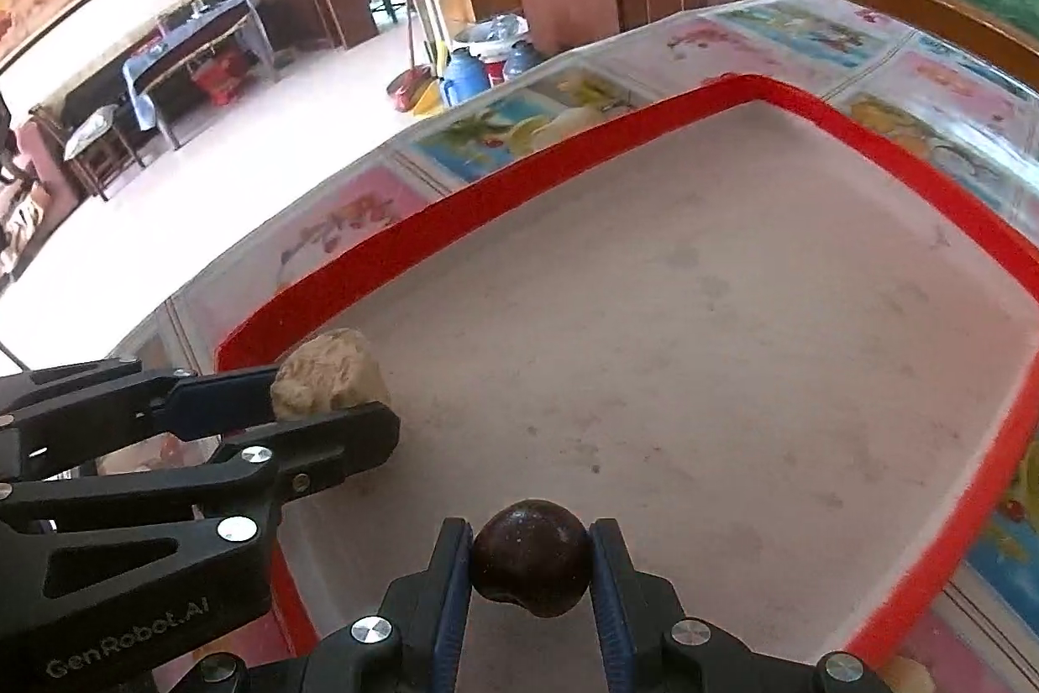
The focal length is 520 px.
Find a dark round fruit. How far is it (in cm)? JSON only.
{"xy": [534, 553], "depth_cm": 10.7}
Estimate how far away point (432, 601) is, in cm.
8.5
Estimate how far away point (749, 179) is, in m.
0.206
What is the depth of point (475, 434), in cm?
16.1
